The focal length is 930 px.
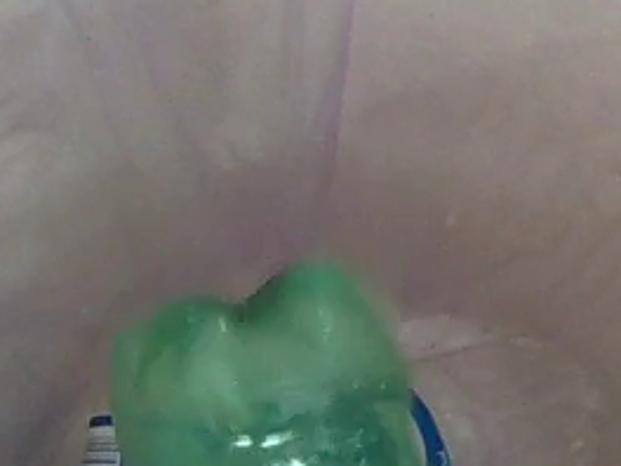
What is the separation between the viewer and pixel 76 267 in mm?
273

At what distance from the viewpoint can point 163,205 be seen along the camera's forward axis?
279mm

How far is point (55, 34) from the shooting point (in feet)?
0.666

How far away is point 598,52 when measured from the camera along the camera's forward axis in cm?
20.9

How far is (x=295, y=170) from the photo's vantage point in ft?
0.940

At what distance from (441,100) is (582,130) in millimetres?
39

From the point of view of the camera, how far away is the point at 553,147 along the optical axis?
0.793 feet

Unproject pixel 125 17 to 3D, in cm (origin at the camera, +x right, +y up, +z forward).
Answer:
(-4.1, 4.8, 21.1)

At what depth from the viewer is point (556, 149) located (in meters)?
0.242

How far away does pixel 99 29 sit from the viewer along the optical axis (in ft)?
0.690

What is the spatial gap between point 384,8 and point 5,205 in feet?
0.346

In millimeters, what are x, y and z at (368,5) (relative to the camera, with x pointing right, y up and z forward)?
(14, 55, 226)

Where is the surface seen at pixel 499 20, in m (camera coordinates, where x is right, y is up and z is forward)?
(0.045, 0.050, 0.216)

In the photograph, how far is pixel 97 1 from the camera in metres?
0.202
